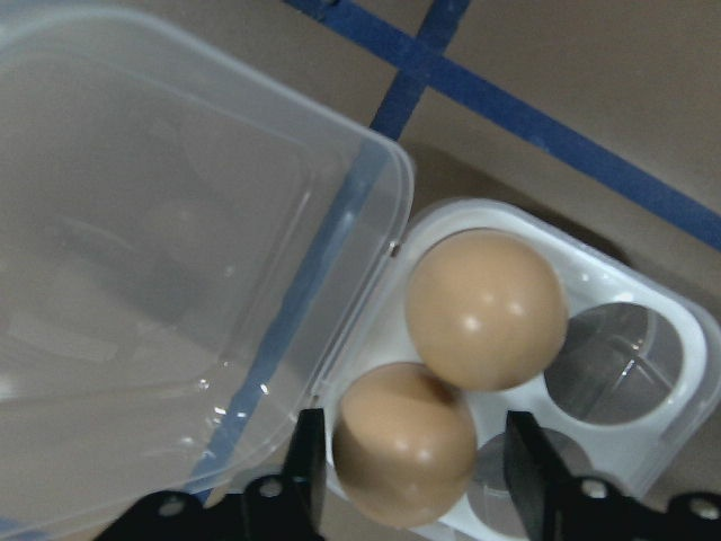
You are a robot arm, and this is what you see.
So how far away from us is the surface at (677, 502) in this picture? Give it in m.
0.101m
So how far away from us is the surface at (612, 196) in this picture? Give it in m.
0.170m
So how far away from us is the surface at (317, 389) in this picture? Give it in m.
0.159m
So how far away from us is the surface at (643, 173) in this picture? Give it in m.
0.168m
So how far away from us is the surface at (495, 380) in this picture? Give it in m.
0.128m
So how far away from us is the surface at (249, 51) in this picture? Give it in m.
0.162m
